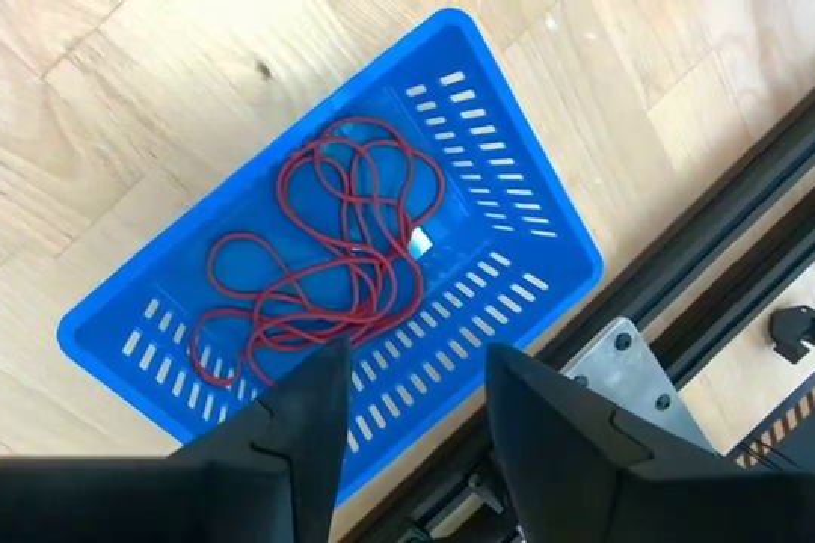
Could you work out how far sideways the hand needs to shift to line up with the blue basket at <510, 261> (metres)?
0.047 m to the right, approximately.
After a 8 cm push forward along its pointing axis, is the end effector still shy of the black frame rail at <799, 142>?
yes
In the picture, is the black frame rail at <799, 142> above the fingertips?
Yes.
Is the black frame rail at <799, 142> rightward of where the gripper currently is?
yes
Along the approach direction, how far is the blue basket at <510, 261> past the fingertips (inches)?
The blue basket at <510, 261> is 4.2 in ahead.
